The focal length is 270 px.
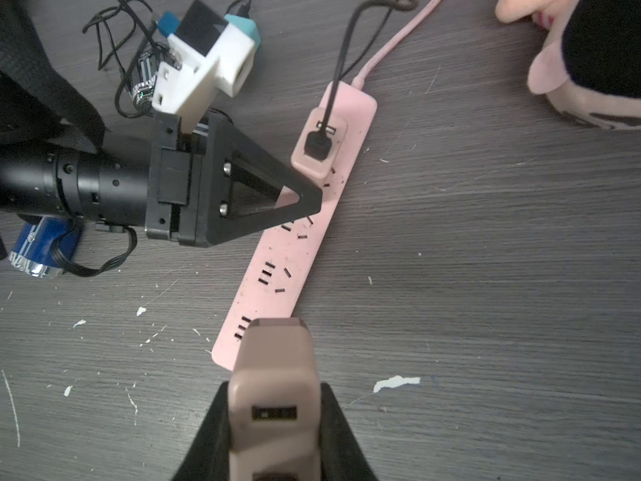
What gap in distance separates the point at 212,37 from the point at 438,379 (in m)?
0.268

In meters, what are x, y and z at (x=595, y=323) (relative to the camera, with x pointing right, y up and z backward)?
(0.176, -0.050, -0.198)

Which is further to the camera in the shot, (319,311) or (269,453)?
(319,311)

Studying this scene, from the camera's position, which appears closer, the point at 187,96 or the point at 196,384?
the point at 187,96

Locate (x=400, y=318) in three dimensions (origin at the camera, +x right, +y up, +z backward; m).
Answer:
(0.059, -0.055, -0.215)

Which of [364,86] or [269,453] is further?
[364,86]

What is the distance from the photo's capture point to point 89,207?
14.3 cm

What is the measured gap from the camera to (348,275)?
0.742 ft

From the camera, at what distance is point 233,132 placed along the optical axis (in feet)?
0.468

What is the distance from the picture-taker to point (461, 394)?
19.9 cm

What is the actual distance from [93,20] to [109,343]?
0.413 metres

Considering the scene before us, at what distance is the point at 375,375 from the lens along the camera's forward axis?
0.208 meters

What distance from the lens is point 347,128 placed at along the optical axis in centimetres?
22.3

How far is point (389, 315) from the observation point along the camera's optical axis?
0.216 meters

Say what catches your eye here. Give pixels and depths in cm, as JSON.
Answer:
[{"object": "pink power strip", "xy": [282, 258], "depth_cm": 20.8}, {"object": "plugged adapter", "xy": [316, 142], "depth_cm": 19.1}]

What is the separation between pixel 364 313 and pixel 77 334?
0.291m

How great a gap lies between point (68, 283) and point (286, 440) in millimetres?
332

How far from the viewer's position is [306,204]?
0.596ft
